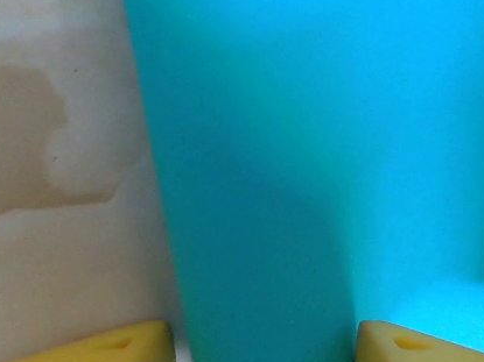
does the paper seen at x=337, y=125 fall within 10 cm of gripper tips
Yep.
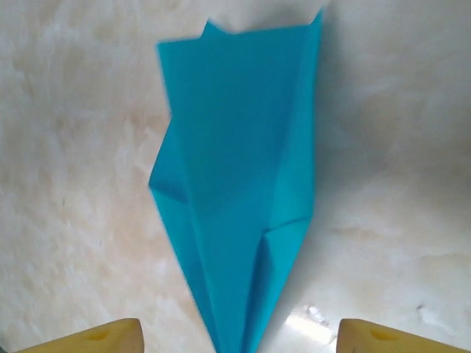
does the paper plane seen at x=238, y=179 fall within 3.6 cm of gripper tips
Nope.
